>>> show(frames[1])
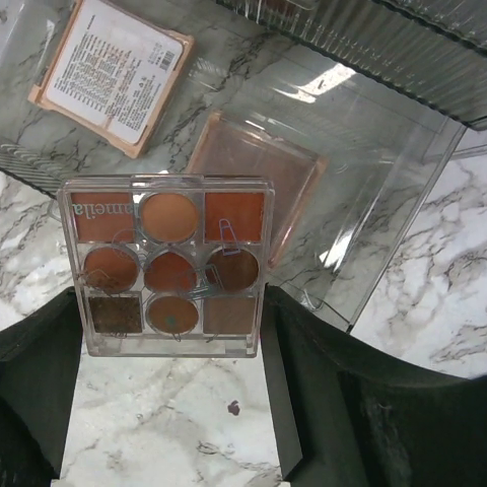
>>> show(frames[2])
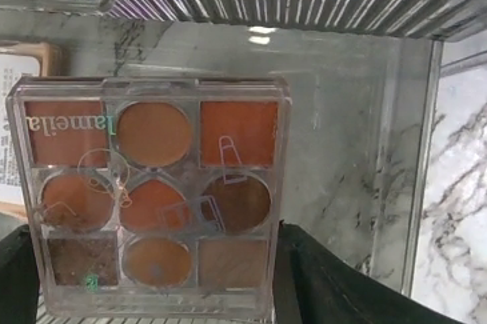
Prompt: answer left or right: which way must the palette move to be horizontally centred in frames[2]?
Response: right

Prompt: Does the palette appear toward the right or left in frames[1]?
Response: left

